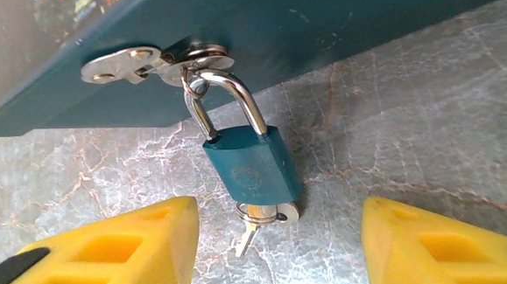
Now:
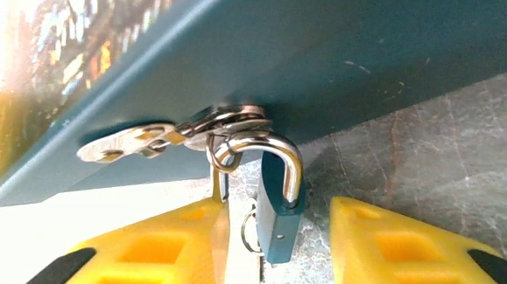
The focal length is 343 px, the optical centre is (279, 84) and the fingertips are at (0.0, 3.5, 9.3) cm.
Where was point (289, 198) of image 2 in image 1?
[259, 131]
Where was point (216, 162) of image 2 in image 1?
[190, 89]
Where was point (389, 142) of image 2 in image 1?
[327, 87]
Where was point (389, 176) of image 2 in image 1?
[326, 114]
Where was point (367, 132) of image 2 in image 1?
[311, 80]
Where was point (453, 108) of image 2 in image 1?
[376, 60]
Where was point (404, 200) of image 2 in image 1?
[336, 133]
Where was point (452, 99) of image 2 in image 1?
[375, 53]
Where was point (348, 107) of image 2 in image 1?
[296, 55]
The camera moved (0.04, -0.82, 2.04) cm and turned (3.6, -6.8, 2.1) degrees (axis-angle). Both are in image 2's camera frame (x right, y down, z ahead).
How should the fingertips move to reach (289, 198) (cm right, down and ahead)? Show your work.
Same point in image 1: (259, 131)
Lens distortion: small
With the camera's turn undone = (259, 131) rotated by (-3.6, 6.8, -2.1) degrees = (302, 153)
Parallax in y = 153 - 198 = -45 px
Pixels from centre = 153 - 84 = 69 px
Depth = (focal length * move down - pixels from centre * move ahead) / parallax = (343 * (-0.82) - 69 * 2.04) / (-45) = (-281.26 - 140.76) / (-45) = -422.02 / (-45) = 9.4 cm
Right of the camera = (x - centre x) * depth / focal length = (289 - 279) * 9.4 / 343 = 0.3 cm
Down from the camera = (y - centre y) * depth / focal length = (198 - 84) * 9.4 / 343 = 3.1 cm
Offset = (right, down, depth) - fingertips = (0.3, 3.1, 9.4) - (0.0, 3.5, 9.3) = (0.3, -0.4, 0.1) cm
Would closing now pinch that exact spot? yes
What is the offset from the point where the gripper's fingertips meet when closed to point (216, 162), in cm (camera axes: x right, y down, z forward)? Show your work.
Same point in image 1: (190, 89)
Lens distortion: small
With the camera's turn undone = (190, 89) rotated by (-3.6, 6.8, -2.1) degrees = (233, 113)
Parallax in y = 113 - 162 = -49 px
Pixels from centre = 113 - 84 = 29 px
Depth = (focal length * move down - pixels from centre * move ahead) / parallax = (343 * (-0.82) - 29 * 2.04) / (-49) = (-281.26 - 59.16) / (-49) = -340.42 / (-49) = 6.9 cm
Right of the camera = (x - centre x) * depth / focal length = (216 - 279) * 6.9 / 343 = -1.3 cm
Down from the camera = (y - centre y) * depth / focal length = (162 - 84) * 6.9 / 343 = 1.6 cm
Offset = (right, down, depth) - fingertips = (-1.3, 1.6, 6.9) - (0.0, 3.5, 9.3) = (-1.3, -1.9, -2.4) cm
Would closing now pinch that exact spot? no
